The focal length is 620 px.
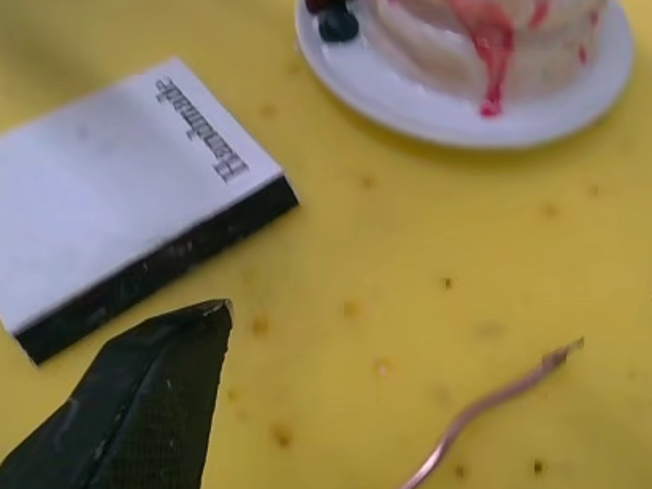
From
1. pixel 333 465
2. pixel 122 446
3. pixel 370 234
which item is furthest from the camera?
pixel 370 234

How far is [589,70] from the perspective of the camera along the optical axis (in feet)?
0.665

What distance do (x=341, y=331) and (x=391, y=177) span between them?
56 mm

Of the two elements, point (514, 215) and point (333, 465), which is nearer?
point (333, 465)

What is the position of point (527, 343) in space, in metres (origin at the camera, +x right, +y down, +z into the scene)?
(0.056, 0.028, 0.168)

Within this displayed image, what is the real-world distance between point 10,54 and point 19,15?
0.83 inches

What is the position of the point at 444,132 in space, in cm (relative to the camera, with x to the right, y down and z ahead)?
(3.8, -3.5, 19.4)

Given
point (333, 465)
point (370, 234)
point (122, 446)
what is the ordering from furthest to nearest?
point (370, 234) > point (333, 465) > point (122, 446)

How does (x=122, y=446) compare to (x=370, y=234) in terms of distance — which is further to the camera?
(x=370, y=234)

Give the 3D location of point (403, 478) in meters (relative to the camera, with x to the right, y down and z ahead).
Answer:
(0.019, 0.058, 0.151)

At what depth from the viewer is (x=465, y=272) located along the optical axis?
0.181 m

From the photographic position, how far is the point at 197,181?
0.190 m

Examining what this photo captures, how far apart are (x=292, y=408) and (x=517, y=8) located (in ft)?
0.414

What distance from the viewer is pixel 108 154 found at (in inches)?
7.78

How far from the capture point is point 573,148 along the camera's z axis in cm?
20.6

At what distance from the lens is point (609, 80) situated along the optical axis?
202mm

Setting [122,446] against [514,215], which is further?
[514,215]

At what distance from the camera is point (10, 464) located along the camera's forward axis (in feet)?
0.215

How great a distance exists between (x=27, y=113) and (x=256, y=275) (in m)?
0.101

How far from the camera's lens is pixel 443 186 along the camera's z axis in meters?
0.198

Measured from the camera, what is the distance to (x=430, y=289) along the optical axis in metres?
0.178

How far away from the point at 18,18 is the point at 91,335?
0.452ft

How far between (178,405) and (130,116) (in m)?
0.145
